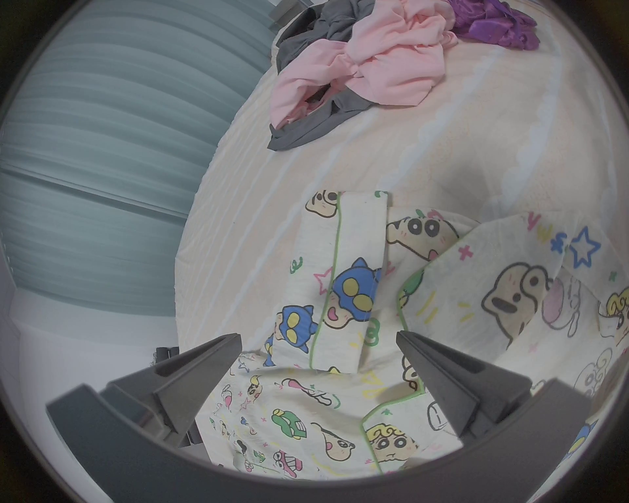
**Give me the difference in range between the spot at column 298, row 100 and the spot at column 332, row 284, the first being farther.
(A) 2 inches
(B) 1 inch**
A

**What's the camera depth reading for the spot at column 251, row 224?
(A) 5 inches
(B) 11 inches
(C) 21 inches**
B

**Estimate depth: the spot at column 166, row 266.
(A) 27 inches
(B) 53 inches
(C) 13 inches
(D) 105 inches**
B

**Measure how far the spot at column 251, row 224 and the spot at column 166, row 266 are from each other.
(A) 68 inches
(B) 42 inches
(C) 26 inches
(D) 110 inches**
A

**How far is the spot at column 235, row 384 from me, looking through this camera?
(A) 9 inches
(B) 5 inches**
A

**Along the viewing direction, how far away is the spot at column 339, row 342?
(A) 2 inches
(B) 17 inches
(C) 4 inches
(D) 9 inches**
C

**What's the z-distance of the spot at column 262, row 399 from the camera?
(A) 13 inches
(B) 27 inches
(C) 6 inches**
C

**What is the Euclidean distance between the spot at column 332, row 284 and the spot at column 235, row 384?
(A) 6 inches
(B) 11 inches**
B

